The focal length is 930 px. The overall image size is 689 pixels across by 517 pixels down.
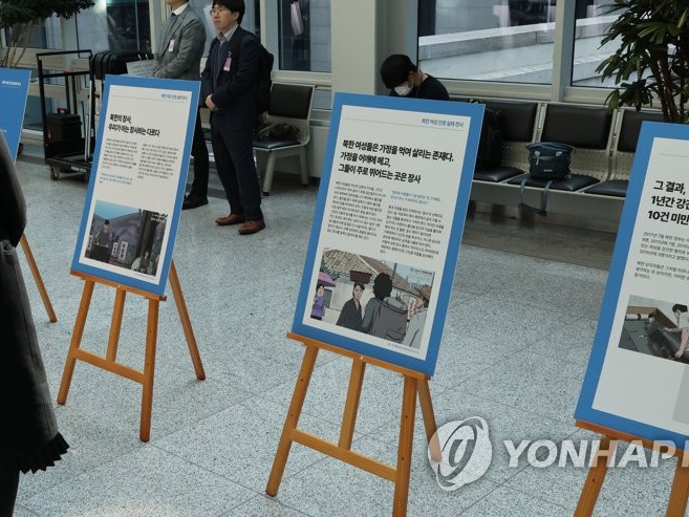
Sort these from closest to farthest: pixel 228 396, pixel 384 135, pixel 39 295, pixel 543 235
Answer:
pixel 384 135, pixel 228 396, pixel 39 295, pixel 543 235

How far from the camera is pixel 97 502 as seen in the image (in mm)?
3088

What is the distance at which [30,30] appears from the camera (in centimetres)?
971

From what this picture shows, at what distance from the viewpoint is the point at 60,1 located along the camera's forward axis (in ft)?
29.6

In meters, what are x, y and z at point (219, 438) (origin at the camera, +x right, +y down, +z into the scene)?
(-0.48, 0.69, 3.54)

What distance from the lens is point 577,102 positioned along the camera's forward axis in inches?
262

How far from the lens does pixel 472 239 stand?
636 centimetres

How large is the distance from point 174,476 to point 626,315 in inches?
67.4

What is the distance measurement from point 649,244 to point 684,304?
6.4 inches

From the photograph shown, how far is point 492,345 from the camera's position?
4.46 m

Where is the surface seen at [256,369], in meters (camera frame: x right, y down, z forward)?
(-0.40, 0.50, 4.20)

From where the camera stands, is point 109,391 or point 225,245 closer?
point 109,391

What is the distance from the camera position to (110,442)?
11.6 feet

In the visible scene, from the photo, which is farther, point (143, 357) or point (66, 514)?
point (143, 357)

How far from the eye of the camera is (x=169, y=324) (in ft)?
15.6

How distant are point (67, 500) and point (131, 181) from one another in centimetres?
123

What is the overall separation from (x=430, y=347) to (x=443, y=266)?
24 cm

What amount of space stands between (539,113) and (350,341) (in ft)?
13.6

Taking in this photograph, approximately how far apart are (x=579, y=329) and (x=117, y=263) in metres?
2.31

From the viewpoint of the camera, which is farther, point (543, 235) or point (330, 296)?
point (543, 235)

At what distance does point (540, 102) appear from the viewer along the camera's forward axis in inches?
261

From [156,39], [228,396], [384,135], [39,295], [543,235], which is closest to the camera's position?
[384,135]

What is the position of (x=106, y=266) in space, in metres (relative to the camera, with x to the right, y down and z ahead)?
(-0.95, 0.03, 3.66)
